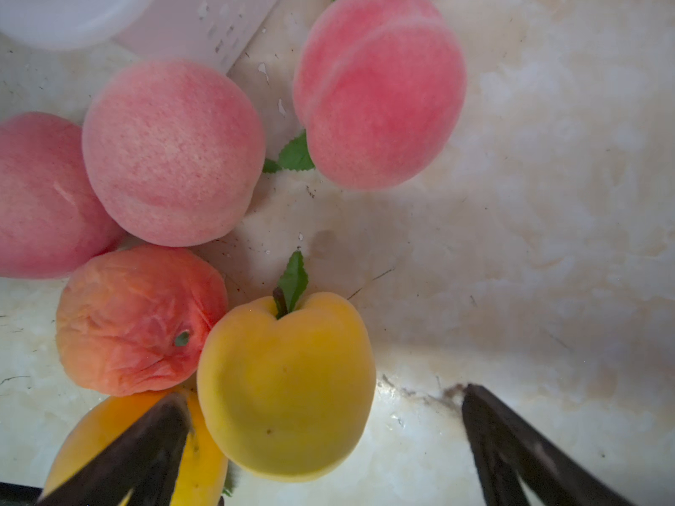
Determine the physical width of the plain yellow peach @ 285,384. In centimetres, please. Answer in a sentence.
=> Width-wise, the plain yellow peach @ 285,384 comes in at 7.7 cm.
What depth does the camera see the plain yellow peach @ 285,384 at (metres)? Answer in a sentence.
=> The depth of the plain yellow peach @ 285,384 is 0.109 m.
